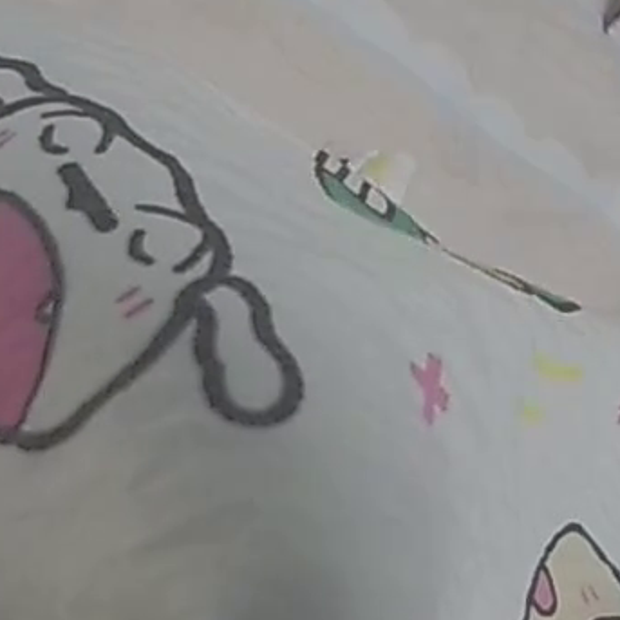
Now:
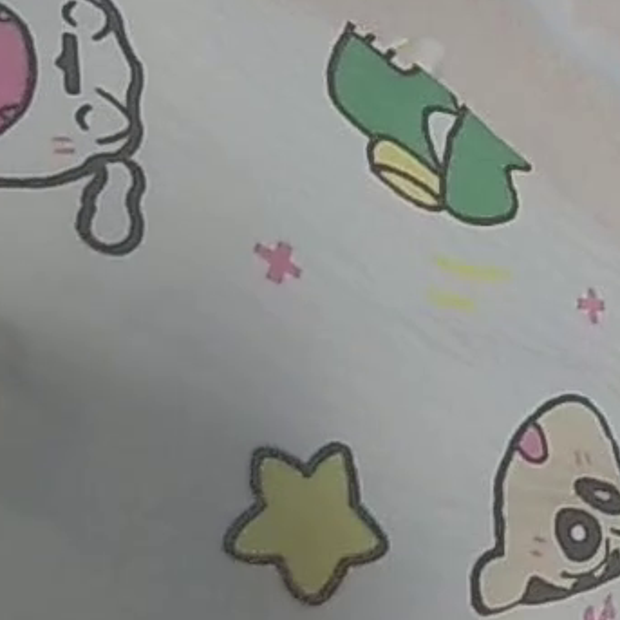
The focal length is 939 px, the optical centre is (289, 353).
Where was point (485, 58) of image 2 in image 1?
[578, 272]
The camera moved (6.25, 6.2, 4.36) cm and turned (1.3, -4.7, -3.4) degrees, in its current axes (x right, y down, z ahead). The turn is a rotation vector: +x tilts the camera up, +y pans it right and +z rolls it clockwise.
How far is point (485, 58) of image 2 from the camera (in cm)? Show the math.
Match in image 1: (578, 272)
Lens distortion: too large to triangulate
Depth by eye: about 22.9 cm
